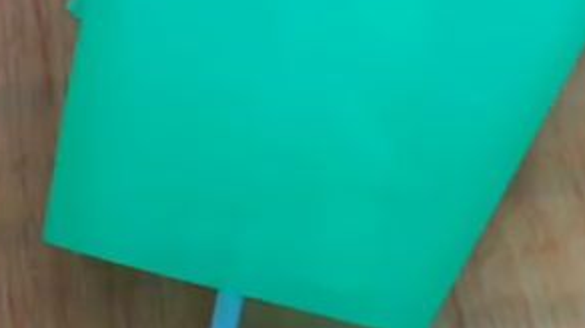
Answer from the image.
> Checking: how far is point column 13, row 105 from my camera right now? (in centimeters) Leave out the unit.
26.9
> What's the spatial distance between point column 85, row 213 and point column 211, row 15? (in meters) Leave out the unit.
0.064
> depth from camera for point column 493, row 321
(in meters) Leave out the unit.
0.280
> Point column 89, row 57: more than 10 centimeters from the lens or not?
yes
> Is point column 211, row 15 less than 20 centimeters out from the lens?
no
